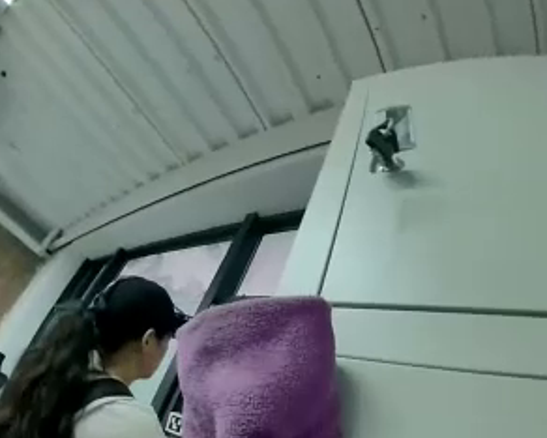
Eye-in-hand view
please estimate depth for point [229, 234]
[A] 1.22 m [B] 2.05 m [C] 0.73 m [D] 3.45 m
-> [B] 2.05 m
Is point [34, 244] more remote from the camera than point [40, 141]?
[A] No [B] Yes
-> [B] Yes
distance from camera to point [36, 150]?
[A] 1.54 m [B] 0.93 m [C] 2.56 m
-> [C] 2.56 m
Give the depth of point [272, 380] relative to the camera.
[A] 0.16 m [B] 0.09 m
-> [B] 0.09 m
